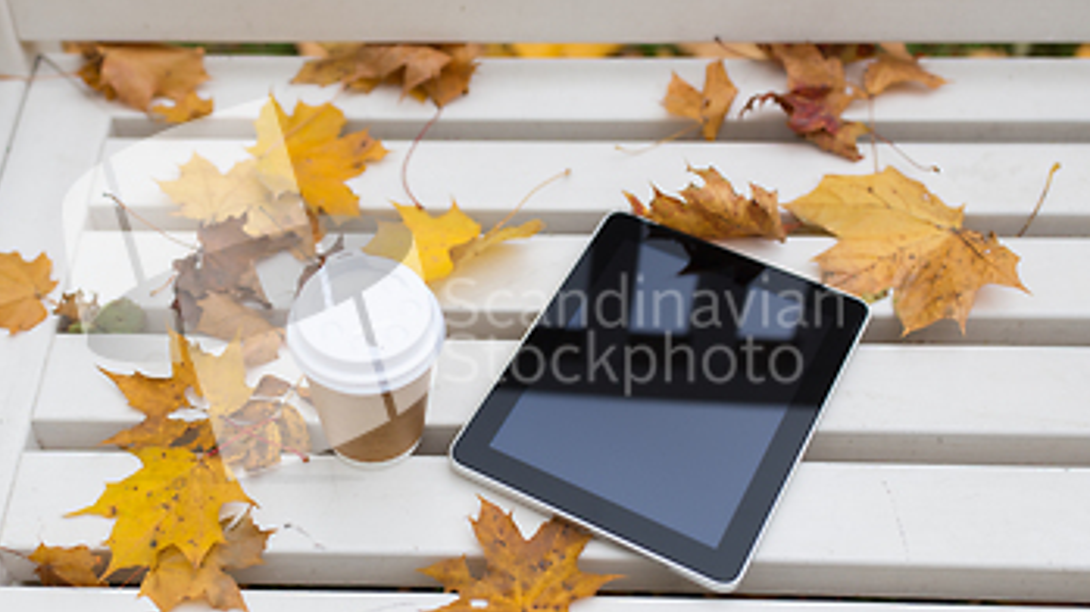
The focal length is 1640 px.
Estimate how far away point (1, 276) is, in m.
0.99
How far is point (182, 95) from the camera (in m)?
1.09
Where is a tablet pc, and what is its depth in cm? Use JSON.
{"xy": [666, 394], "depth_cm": 94.4}
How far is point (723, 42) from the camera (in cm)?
110.4
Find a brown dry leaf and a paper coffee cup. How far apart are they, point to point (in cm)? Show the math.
Brown dry leaf: pixel (904, 248), depth: about 97.1 cm
Paper coffee cup: pixel (366, 354), depth: about 84.3 cm
Gap across the image: about 31.8 cm
Depth gap = 97.1 - 84.3 = 12.8 cm
Straight-line distance = sqrt(gap across the image^2 + depth gap^2) = sqrt(31.8^2 + 12.8^2) = 34.3 cm
